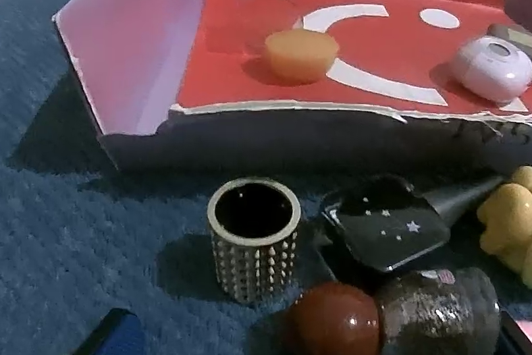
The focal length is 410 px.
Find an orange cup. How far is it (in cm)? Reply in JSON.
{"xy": [301, 55], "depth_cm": 19.2}
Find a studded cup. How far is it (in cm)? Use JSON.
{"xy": [253, 249], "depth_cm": 10.1}
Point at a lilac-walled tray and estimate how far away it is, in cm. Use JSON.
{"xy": [132, 41], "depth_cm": 16.3}
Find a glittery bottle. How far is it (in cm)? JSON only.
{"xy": [435, 325], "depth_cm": 9.5}
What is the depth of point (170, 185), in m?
0.150
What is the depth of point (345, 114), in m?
0.123
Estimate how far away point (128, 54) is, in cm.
15.9
